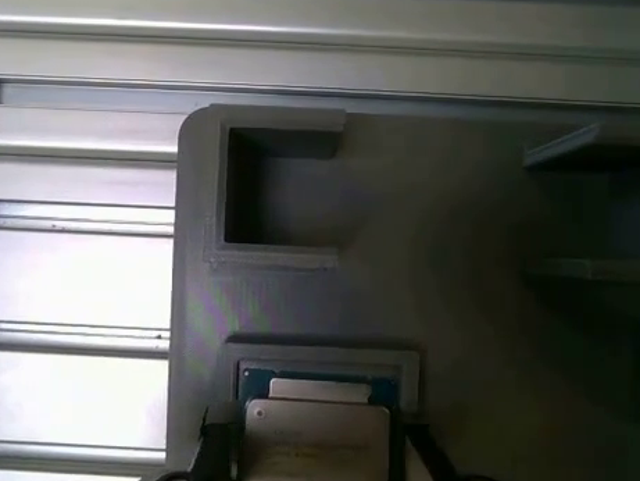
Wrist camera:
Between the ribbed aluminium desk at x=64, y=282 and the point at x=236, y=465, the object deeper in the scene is the ribbed aluminium desk at x=64, y=282.
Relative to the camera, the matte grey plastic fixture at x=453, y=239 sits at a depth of 174 mm.
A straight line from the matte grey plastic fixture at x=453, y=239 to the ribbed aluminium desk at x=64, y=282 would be 125 mm long.
